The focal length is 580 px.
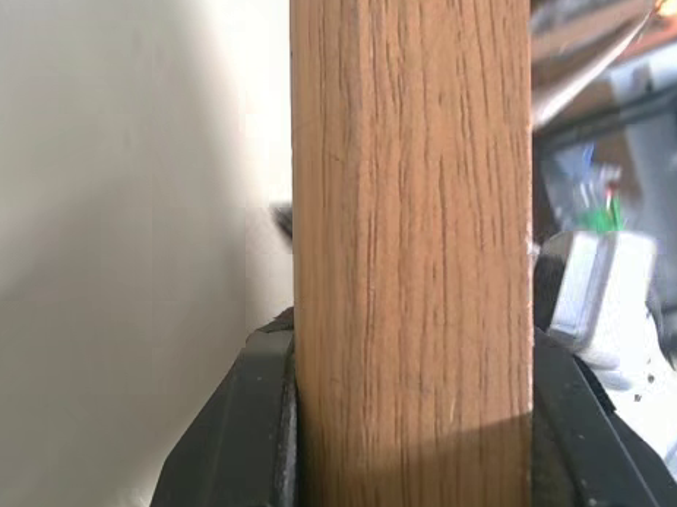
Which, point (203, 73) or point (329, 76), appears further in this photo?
point (203, 73)

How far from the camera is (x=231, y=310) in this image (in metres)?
0.197

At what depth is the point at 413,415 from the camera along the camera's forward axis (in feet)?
0.211

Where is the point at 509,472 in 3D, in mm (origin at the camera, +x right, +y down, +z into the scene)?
(20, 25, 65)

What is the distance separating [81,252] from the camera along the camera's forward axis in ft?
0.482

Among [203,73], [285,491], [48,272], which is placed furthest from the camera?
[203,73]

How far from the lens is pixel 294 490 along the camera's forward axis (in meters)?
0.066

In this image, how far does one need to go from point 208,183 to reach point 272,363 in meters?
0.142

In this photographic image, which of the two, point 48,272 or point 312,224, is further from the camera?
point 48,272

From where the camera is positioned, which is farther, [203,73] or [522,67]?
[203,73]

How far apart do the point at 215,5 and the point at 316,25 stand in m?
0.197

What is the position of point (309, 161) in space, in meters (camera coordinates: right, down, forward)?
(-0.004, -0.011, 0.074)

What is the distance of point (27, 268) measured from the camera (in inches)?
5.19

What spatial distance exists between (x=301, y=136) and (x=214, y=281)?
12.5cm

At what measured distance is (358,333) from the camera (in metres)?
0.065

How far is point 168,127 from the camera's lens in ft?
0.643

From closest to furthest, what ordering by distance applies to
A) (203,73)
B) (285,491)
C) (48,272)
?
(285,491)
(48,272)
(203,73)

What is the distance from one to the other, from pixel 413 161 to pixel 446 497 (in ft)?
0.127

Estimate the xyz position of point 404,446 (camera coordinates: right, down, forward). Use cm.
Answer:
(0.7, 2.2, 6.4)

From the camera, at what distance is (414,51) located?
69 mm

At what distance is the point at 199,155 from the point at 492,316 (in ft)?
0.531

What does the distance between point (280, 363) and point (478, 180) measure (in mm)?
34

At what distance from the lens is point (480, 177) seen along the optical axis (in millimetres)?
68
